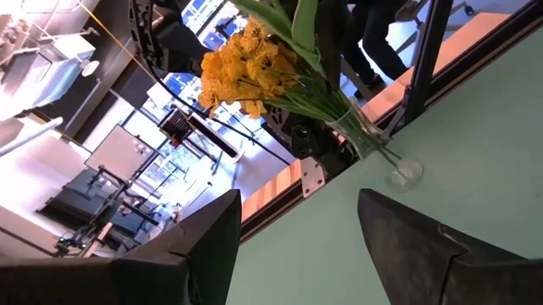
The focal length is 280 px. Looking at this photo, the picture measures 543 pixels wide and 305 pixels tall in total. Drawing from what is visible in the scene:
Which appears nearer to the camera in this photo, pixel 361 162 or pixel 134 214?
pixel 361 162

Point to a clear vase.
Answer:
(366, 135)

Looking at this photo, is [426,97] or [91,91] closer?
[426,97]

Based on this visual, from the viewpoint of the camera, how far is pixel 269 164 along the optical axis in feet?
9.639

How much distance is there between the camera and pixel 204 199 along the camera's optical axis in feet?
12.499

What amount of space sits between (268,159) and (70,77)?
317.7 cm

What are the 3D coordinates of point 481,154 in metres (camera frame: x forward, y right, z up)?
(0.308, 0.234, 0.001)

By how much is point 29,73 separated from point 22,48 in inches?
12.20

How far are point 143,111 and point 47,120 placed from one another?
1434 millimetres

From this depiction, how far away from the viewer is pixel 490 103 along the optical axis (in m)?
0.339

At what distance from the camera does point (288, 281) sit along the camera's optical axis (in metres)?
0.408

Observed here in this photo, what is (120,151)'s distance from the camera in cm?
412.1

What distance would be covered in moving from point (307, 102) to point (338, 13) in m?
0.090

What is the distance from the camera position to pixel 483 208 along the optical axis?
0.888 ft

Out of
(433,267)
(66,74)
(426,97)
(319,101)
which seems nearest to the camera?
(433,267)

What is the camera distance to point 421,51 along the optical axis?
0.376m

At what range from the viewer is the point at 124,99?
4.215 meters

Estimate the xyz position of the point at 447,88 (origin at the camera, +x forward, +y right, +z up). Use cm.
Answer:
(40.8, 25.9, 10.0)
